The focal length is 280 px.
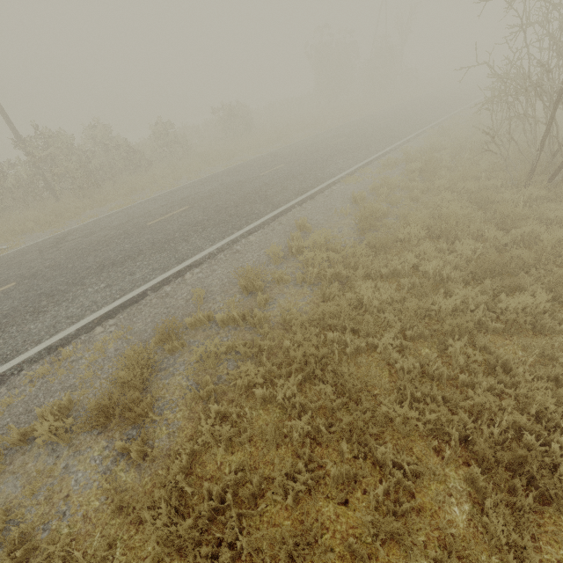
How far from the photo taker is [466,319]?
14.9 ft

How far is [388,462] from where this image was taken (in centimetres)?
332

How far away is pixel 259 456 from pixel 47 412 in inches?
132

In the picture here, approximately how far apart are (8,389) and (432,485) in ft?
23.2

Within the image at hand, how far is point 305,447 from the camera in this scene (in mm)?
3834

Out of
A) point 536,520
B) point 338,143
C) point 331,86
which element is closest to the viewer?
point 536,520

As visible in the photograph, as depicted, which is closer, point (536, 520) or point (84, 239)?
point (536, 520)

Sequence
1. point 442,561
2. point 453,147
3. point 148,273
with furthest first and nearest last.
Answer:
point 453,147
point 148,273
point 442,561

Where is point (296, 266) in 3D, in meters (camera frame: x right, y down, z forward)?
(0.39, -0.39, 7.13)

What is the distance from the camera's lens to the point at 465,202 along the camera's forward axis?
822cm

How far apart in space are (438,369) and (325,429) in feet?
6.72

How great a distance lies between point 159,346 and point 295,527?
3779 mm

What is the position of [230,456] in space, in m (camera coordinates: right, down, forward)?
(-0.70, 2.41, 3.87)

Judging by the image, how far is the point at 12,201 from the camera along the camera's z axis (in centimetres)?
1530

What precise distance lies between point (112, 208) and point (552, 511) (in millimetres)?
15863

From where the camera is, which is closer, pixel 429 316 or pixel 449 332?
pixel 449 332

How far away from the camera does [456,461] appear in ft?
11.3

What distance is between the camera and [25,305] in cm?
697

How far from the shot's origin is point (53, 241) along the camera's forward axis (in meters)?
10.4

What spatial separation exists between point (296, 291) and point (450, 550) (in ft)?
14.8

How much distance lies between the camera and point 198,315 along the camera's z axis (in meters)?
5.69

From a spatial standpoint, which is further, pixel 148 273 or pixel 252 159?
pixel 252 159
